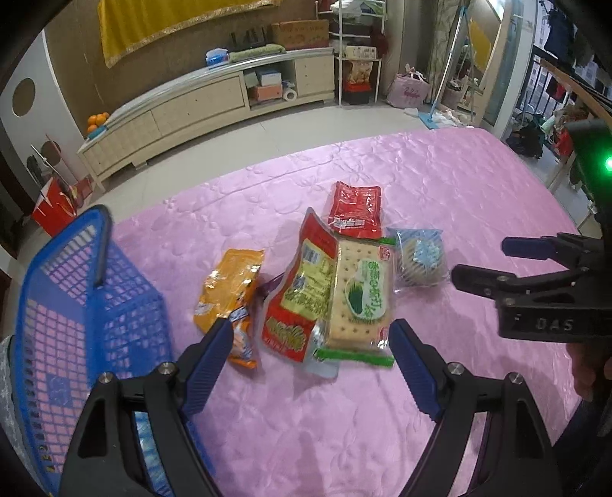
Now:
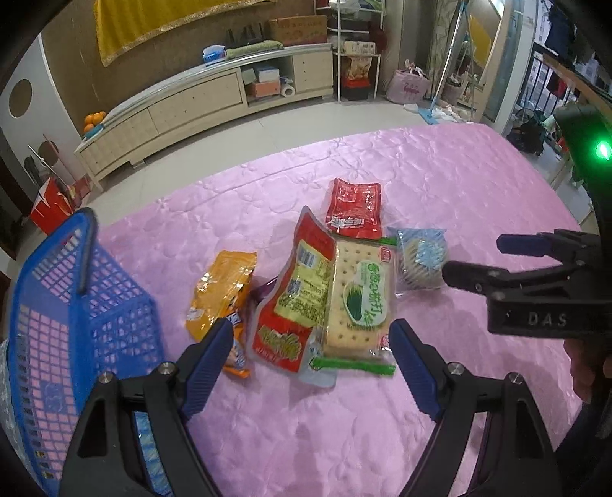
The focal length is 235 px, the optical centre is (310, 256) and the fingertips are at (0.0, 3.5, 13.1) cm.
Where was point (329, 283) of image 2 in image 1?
[332, 279]
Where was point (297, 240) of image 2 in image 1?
[302, 239]
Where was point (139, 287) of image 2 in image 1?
[148, 283]
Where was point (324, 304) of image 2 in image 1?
[328, 299]
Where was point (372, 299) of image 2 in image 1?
[372, 295]
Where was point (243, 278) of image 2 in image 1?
[250, 274]
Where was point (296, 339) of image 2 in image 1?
[301, 331]
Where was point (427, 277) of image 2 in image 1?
[424, 275]
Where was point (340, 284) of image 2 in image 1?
[342, 280]
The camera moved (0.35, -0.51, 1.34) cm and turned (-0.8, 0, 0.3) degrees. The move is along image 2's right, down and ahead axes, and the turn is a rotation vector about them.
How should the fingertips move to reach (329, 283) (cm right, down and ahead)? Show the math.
Same point in image 1: (332, 279)
Lens distortion: small
Without the rotation = (332, 279) rotated by (0.8, 0, -0.3) degrees = (332, 276)
Disparity in y = 276 − 283 = -7 px, too small to triangulate
Depth by eye ≈ 20.6 cm
Right of the camera = (x − centre x) × depth / focal length = (329 − 310) × 20.6 / 235 = 1.7 cm
Down from the camera = (y − centre y) × depth / focal length = (283 − 256) × 20.6 / 235 = 2.4 cm
Offset = (right, down, depth) − fingertips = (1.7, 2.4, 20.6) − (0.0, 3.5, 13.1) = (1.7, -1.1, 7.5) cm
If I closed now, would that point be between the fingertips? no
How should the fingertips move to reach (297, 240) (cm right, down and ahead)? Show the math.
Same point in image 1: (302, 239)
Lens distortion: small
Without the rotation = (302, 239) rotated by (0.8, 0, -0.3) degrees = (302, 236)
Disparity in x = 302 − 297 = 5 px, too small to triangulate
Depth by eye ≈ 19.9 cm
Right of the camera = (x − centre x) × depth / focal length = (297 − 310) × 19.9 / 235 = -1.1 cm
Down from the camera = (y − centre y) × depth / focal length = (240 − 256) × 19.9 / 235 = -1.4 cm
Offset = (right, down, depth) − fingertips = (-1.1, -1.4, 19.9) − (0.0, 3.5, 13.1) = (-1.1, -4.9, 6.8) cm
If I closed now, would that point be between the fingertips? no
